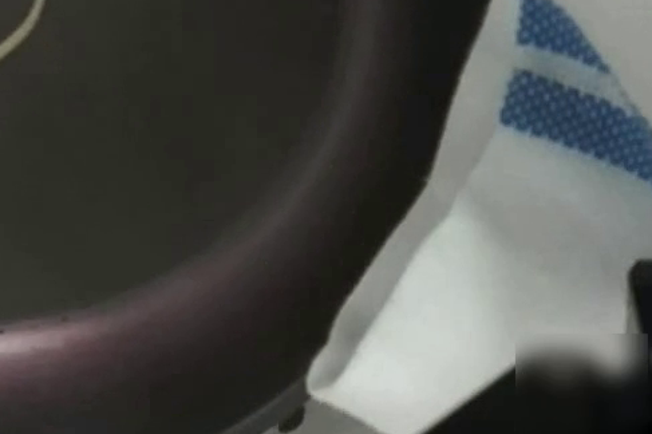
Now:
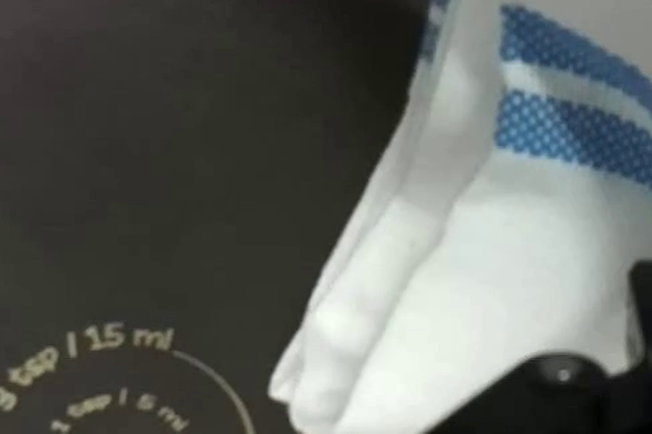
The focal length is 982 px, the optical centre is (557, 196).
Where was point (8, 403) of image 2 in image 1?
out of view
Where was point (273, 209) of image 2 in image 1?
out of view
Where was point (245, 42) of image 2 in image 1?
out of view
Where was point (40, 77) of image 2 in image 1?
out of view
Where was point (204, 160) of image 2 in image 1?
out of view
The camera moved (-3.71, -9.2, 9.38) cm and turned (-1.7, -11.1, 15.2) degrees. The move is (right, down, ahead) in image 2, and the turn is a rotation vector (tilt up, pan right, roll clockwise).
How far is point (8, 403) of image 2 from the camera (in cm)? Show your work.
In image 1: out of view, so can't triangulate
Depth ≈ 21.6 cm
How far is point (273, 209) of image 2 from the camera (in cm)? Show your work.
In image 1: out of view, so can't triangulate
Depth ≈ 21.1 cm
